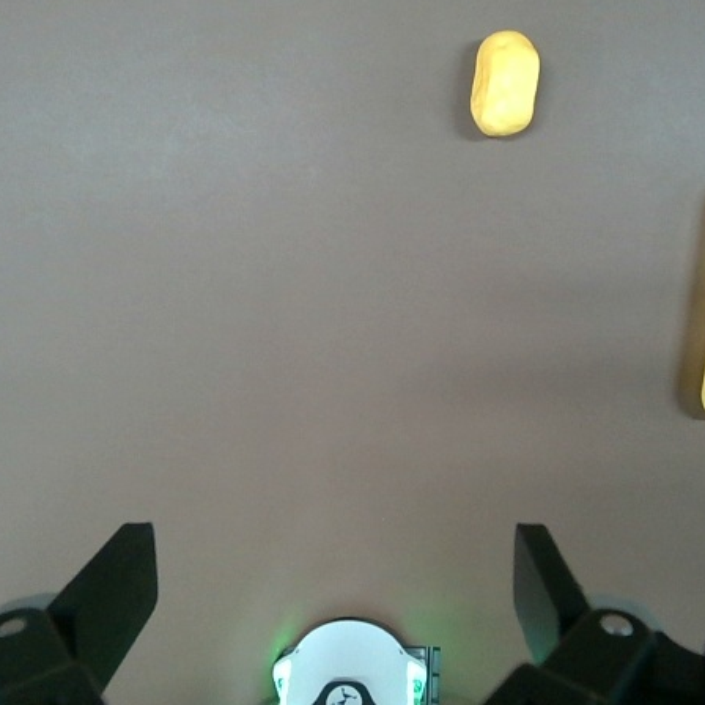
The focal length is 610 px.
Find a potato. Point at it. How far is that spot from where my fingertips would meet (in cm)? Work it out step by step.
Where the fingertips would meet: pixel (336, 564), depth: about 16.4 cm
Potato: pixel (507, 66), depth: about 55.5 cm
Forward = object depth - fingertip depth = 55.5 - 16.4 = 39.1 cm
Right of the fingertips: about 13.2 cm
Down from the fingertips: about -30.6 cm
Straight-line distance = sqrt(forward^2 + right^2 + down^2) = sqrt(39.1^2 + 13.2^2 + (-30.6)^2) = 51.4 cm
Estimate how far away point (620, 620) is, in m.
0.105
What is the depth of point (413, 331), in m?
0.659
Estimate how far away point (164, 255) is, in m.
0.648
